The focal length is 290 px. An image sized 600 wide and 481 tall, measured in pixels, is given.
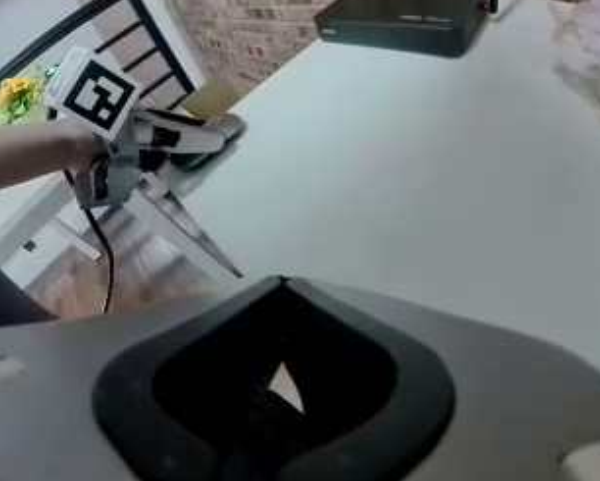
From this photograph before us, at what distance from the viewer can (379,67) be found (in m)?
0.34

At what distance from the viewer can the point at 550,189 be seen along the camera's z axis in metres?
0.21

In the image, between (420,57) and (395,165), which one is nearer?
(395,165)

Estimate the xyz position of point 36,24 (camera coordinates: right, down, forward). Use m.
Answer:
(-3.943, -2.744, 2.598)

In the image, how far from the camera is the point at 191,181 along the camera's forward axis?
0.35 meters

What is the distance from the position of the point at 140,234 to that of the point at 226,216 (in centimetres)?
136.0

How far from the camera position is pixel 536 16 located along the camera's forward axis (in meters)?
0.29

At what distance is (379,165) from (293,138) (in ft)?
0.37

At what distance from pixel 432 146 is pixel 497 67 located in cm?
15.3

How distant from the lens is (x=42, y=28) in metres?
2.69

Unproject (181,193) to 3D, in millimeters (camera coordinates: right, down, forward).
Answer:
(-145, -52, 347)

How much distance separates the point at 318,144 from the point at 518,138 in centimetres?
20.5

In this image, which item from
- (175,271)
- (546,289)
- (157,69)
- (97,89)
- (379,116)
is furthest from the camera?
(157,69)

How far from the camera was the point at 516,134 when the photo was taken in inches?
9.31

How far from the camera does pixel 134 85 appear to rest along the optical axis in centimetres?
22.9

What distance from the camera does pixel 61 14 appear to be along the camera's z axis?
2.75m

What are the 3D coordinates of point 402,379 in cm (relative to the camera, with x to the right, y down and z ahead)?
(2.1, 3.1, 6.4)

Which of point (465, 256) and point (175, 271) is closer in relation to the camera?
point (465, 256)

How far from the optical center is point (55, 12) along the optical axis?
2673 millimetres

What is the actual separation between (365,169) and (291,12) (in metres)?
0.77

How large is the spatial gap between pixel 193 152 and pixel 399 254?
0.791ft

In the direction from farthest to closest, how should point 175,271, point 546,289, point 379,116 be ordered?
point 175,271
point 379,116
point 546,289

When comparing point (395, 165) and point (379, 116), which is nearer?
point (395, 165)
